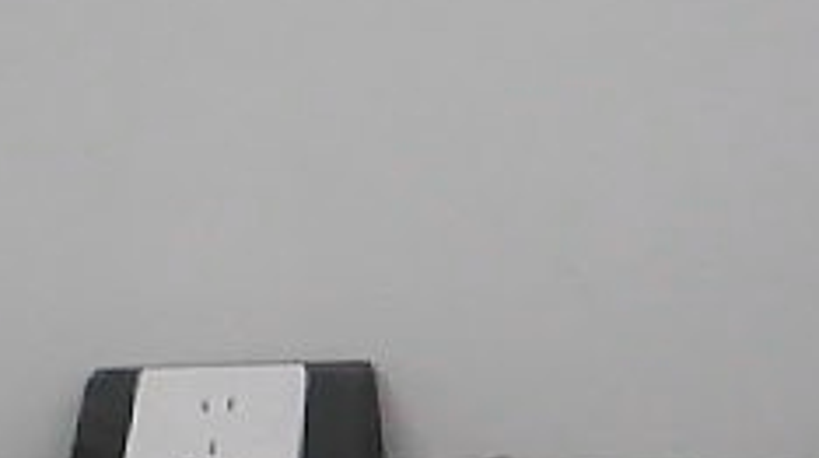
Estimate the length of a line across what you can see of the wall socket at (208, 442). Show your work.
Real size ≈ 8.4 cm
Endpoints: (127, 442), (302, 442)
Apparent size = 302 − 127 = 175 px
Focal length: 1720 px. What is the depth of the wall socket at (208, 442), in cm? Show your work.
Depth = focal length × real size ÷ apparent size = 1720 × 8.4 ÷ 175 = 82.6 cm
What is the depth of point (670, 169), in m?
0.808
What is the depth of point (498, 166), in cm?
81.5
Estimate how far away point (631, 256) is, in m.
0.825
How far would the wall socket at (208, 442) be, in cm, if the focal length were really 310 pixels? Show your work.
Depth = focal length × real size ÷ apparent size = 310 × 8.4 ÷ 175 = 14.9 cm
